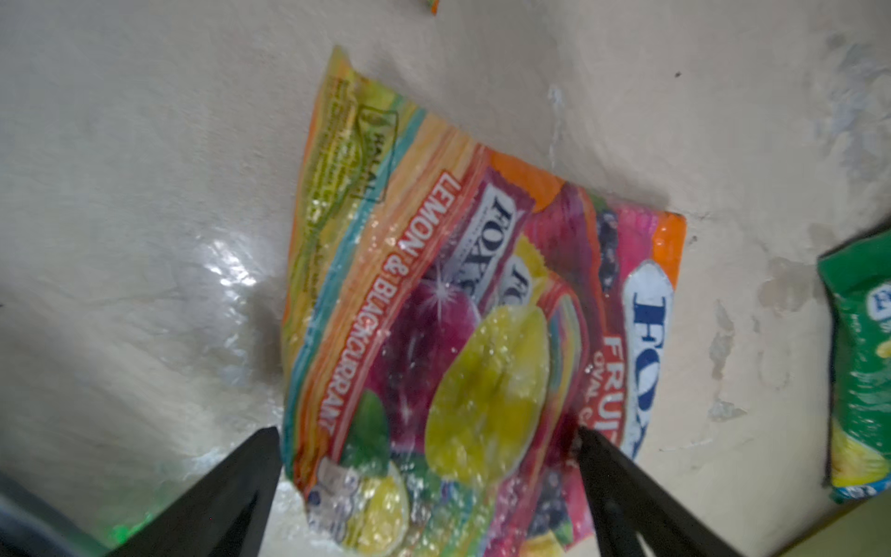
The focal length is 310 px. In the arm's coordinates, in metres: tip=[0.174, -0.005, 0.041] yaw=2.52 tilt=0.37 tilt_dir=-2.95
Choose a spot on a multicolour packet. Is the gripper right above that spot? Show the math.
Multicolour packet: pixel (481, 287)
Going straight down, the gripper lands at: (425, 449)
Error right in the picture: about 0.012 m
Error up in the picture: about 0.049 m
Picture right, in the arm's axes = (cos(yaw), sin(yaw)) = (cos(2.52), sin(2.52)) = (-0.813, 0.582)
Picture up, in the arm's axes = (-sin(yaw), cos(yaw)) = (-0.582, -0.813)
Move = error right * picture right + error up * picture up = 0.012 * (-0.813, 0.582) + 0.049 * (-0.582, -0.813) = (-0.038, -0.033) m
Target = tip + move = (0.174, -0.005) + (-0.038, -0.033) = (0.136, -0.038) m
Length of the move = sqrt((-0.038)^2 + (-0.033)^2) = 0.050 m
Lined up (within 0.02 m)? 0.050 >= 0.02, so no
